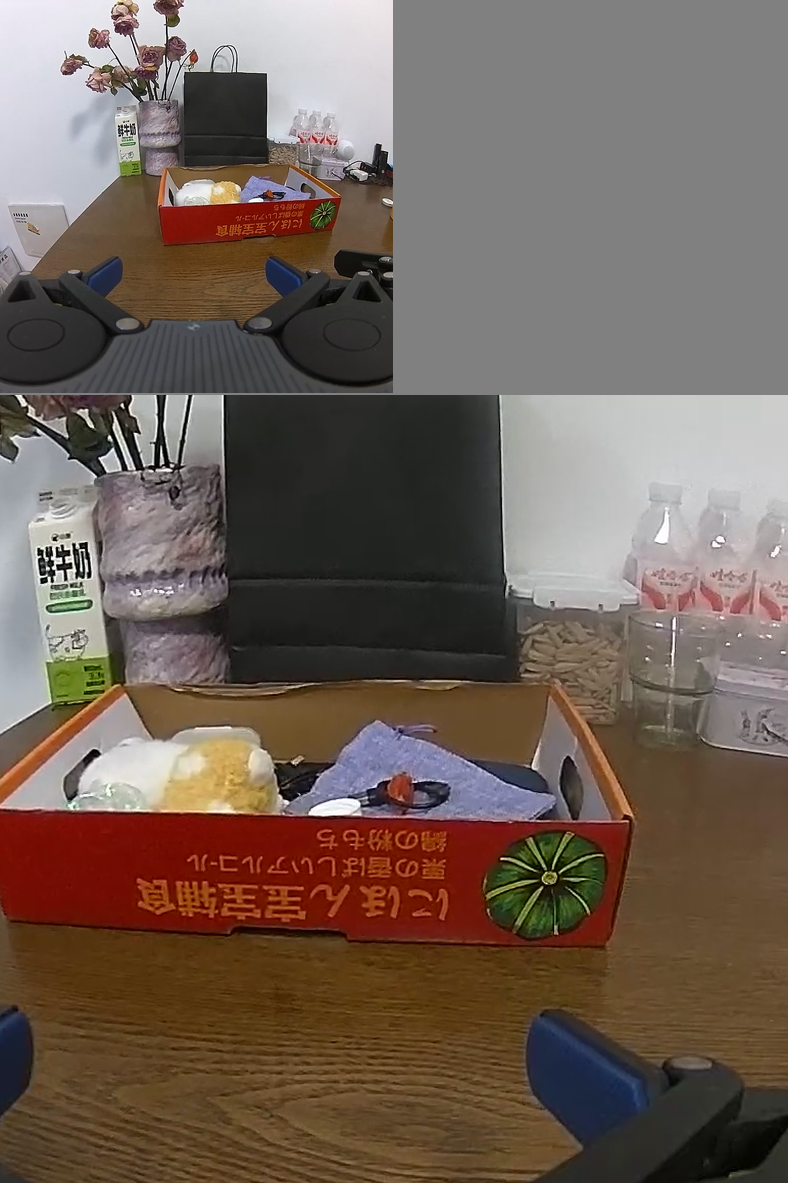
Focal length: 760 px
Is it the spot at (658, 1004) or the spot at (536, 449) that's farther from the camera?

The spot at (536, 449).

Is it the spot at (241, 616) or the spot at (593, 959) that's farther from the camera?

The spot at (241, 616).

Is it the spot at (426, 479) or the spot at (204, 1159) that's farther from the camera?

The spot at (426, 479).

